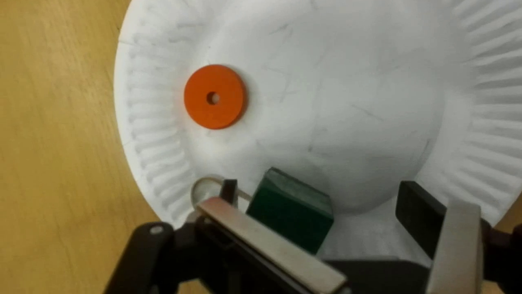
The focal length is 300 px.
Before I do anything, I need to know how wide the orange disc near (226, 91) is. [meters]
approximately 0.040 meters

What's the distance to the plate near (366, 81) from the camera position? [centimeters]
approximately 17.2 centimeters

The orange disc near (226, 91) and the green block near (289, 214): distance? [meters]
approximately 0.082 meters

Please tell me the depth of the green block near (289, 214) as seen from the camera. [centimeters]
approximately 15.1 centimeters

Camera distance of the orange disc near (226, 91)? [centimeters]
approximately 18.0 centimeters

